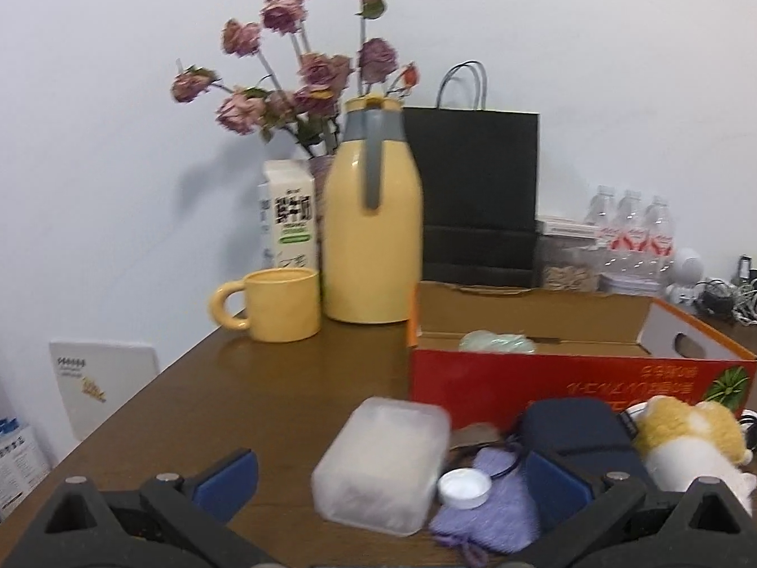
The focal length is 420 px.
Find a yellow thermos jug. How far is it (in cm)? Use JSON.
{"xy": [372, 195], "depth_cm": 49.0}
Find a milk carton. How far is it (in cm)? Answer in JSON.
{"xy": [287, 192], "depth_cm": 59.5}
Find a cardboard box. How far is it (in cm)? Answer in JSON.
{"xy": [588, 340], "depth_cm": 50.9}
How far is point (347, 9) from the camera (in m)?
0.616
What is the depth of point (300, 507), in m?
0.238
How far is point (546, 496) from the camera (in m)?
0.119
